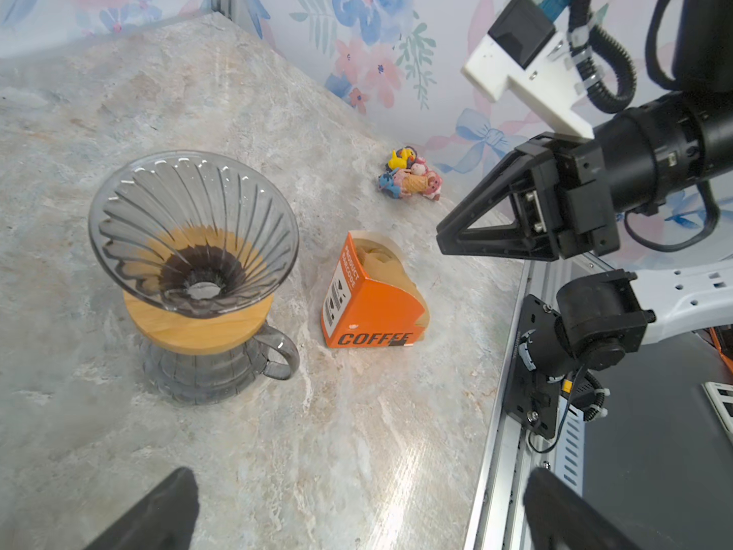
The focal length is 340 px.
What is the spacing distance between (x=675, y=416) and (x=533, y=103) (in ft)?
1.837

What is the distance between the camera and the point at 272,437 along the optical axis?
0.312 metres

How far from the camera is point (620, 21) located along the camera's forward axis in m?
0.474

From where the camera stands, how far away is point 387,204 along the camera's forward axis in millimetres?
543

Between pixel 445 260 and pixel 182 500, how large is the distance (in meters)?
0.476

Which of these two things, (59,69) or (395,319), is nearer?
(395,319)

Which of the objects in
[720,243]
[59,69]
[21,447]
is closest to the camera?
[21,447]

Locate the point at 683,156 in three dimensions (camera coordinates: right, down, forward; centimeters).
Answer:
(18.7, -6.5, 20.5)

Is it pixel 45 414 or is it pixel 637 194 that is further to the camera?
pixel 45 414

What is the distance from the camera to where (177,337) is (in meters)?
0.226

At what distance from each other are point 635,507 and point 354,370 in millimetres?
381

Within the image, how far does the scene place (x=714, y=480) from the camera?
478 mm

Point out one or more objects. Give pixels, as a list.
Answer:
- carafe (212, 371)

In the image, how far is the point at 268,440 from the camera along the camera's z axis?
0.310 m

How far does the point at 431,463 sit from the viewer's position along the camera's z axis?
0.352 m

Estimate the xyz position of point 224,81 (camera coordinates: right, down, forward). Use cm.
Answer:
(-22.8, -28.9, 55.7)

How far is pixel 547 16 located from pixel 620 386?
19.91 inches

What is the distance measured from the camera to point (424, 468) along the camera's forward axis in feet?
1.137
